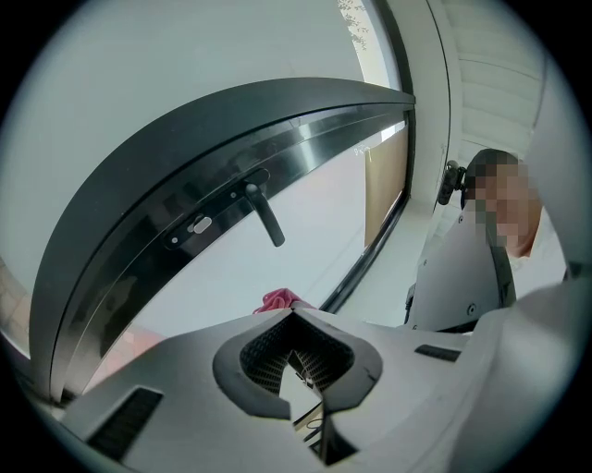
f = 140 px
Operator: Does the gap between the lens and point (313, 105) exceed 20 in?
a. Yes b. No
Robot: b.
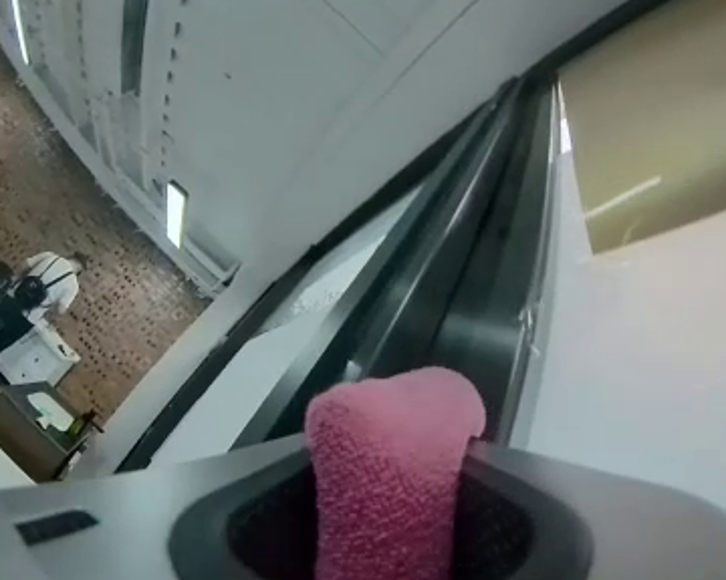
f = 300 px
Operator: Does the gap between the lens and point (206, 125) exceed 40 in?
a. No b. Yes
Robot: b.
